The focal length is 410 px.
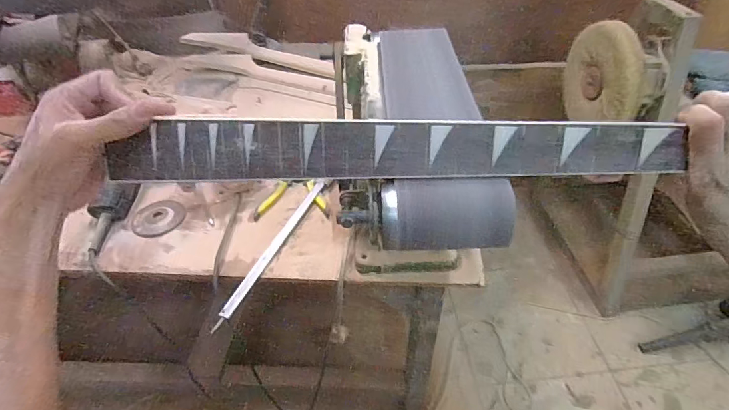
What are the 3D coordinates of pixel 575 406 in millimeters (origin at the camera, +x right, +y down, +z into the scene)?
(581, 555, 1137)

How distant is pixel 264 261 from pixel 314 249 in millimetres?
81

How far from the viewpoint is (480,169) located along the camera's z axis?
0.363 metres

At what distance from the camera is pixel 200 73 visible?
1133mm

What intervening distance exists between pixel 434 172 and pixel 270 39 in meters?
0.995

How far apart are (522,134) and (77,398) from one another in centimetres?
126.6

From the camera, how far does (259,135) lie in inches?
14.04

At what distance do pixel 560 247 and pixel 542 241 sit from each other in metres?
0.066

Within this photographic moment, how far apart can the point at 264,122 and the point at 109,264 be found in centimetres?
45.5

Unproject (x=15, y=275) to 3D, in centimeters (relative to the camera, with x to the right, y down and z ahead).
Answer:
(-26.3, 5.3, 31.2)

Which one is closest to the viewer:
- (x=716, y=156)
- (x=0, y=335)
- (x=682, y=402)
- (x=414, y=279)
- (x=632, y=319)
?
(x=0, y=335)

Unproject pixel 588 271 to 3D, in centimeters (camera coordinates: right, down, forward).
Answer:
(75.6, 22.6, 139.4)

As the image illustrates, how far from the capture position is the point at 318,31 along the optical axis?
1195 mm

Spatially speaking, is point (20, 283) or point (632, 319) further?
point (632, 319)

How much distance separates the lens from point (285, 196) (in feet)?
2.499

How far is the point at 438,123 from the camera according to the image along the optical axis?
357 millimetres

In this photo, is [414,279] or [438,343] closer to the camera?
[414,279]

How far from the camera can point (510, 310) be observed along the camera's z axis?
4.461 ft

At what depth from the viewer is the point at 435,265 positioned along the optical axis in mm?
611

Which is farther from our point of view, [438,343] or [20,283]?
[438,343]

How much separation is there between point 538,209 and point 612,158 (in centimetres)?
127.2

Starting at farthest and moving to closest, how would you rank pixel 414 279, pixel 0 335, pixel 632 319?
pixel 632 319, pixel 414 279, pixel 0 335

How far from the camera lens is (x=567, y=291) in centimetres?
142.5
